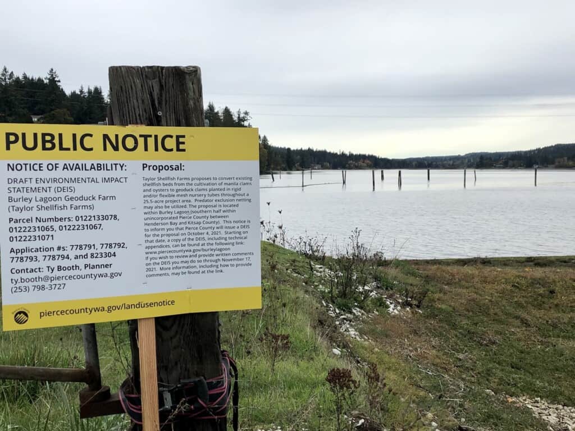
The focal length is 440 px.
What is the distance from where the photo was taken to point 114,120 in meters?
2.12

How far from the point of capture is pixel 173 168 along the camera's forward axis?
205 cm

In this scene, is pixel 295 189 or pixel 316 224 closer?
pixel 316 224

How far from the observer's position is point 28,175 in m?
1.85

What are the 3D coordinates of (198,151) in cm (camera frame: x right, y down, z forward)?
(-42, -31, 208)

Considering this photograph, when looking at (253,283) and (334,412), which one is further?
(334,412)

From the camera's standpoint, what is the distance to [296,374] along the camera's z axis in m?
4.39

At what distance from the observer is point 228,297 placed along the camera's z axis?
213cm

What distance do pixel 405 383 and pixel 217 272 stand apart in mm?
3815

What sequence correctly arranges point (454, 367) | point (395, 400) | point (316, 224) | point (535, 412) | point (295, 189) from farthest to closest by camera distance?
point (295, 189) > point (316, 224) > point (454, 367) > point (535, 412) > point (395, 400)

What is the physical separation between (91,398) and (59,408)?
1.36m

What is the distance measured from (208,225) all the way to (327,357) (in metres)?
3.39

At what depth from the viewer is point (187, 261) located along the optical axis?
2.07 m

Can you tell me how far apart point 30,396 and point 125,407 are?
2029 millimetres

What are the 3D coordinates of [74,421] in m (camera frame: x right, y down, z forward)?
(-1.29, 1.26, 2.67)

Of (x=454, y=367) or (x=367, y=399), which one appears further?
(x=454, y=367)

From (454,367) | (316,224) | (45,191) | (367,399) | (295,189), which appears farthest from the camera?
(295,189)

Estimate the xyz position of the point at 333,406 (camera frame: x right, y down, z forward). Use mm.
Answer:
(401, 1676, 3846)

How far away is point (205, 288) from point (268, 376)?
99.9 inches

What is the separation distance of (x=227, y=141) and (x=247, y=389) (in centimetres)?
281

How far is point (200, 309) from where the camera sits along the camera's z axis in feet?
6.88

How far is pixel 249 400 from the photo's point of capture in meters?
3.87

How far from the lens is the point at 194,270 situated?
209 centimetres
